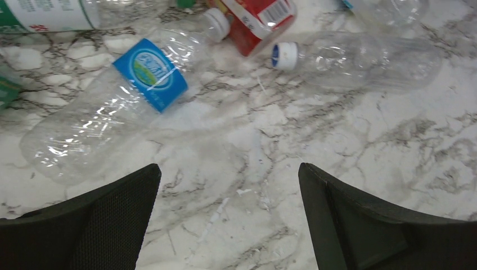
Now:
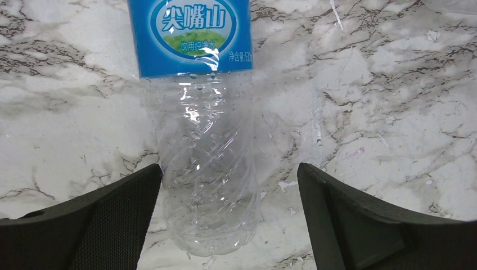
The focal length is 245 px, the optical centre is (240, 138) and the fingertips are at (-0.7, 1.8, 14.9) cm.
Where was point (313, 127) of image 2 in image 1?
[256, 152]
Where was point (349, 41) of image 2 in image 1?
[271, 100]
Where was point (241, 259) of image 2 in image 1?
[214, 253]
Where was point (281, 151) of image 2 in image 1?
[236, 168]
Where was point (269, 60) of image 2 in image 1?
[225, 112]
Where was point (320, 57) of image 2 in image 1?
[255, 109]
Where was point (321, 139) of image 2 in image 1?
[262, 159]
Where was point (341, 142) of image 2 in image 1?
[274, 161]
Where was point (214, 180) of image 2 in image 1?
[193, 190]
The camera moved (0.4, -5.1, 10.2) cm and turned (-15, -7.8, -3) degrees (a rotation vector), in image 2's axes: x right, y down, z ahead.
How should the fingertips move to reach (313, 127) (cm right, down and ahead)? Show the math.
Match in image 1: (256, 152)
Lens distortion: small
Corrected for the turn = (256, 152) rotated by (15, 7.8, 3) degrees = (292, 88)
Disparity in y = 88 - 127 = -39 px
Pixels from centre = 88 - 138 = -50 px
Depth = (focal length * move down - pixels from centre * move ahead) / disparity = (245 * (-5.1) - (-50) * 10.2) / (-39) = (-1249.5 - (-510)) / (-39) = -739.5 / (-39) = 19.0 cm
Right of the camera = (x - centre x) * depth / focal length = (313 - 240) * 19.0 / 245 = 5.7 cm
Down from the camera = (y - centre y) * depth / focal length = (127 - 138) * 19.0 / 245 = -0.9 cm
From the fingertips = (right, down, depth) - fingertips = (5.7, -0.9, 19.0) - (-0.7, 1.8, 14.9) = (6.4, -2.7, 4.1) cm
If I closed now, would that point be between the fingertips? no
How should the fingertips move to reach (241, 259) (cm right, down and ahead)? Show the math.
Match in image 1: (214, 253)
Lens distortion: small
Corrected for the turn = (214, 253) rotated by (15, 7.8, 3) degrees = (244, 181)
Disparity in y = 181 - 259 = -78 px
Pixels from centre = 181 - 138 = 43 px
Depth = (focal length * move down - pixels from centre * move ahead) / disparity = (245 * (-5.1) - 43 * 10.2) / (-78) = (-1249.5 - 438.6) / (-78) = -1688.1 / (-78) = 21.6 cm
Right of the camera = (x - centre x) * depth / focal length = (241 - 240) * 21.6 / 245 = 0.1 cm
Down from the camera = (y - centre y) * depth / focal length = (259 - 138) * 21.6 / 245 = 10.7 cm
From the fingertips = (right, down, depth) - fingertips = (0.1, 10.7, 21.6) - (-0.7, 1.8, 14.9) = (0.8, 8.9, 6.7) cm
If I closed now, would that point be between the fingertips? no
